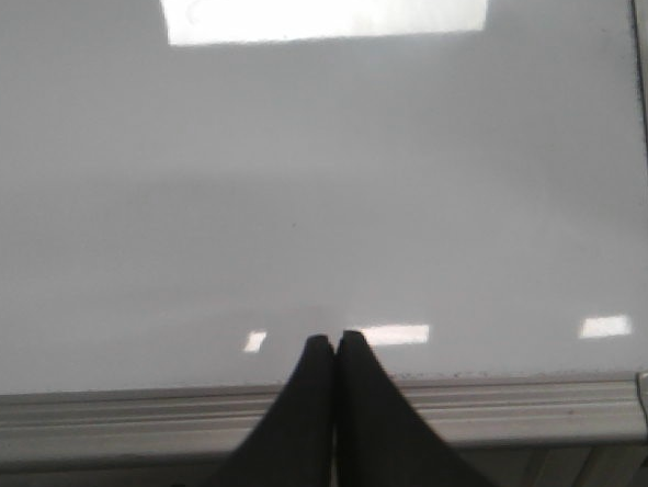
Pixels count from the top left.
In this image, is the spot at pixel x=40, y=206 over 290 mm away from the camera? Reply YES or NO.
NO
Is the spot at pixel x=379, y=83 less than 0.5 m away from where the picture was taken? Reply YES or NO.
YES
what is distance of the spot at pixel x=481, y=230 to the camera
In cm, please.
21.9 cm
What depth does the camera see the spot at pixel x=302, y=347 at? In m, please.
0.214 m
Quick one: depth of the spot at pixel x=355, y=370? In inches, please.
3.8 in
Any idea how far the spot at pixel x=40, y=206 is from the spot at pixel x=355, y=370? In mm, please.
174 mm
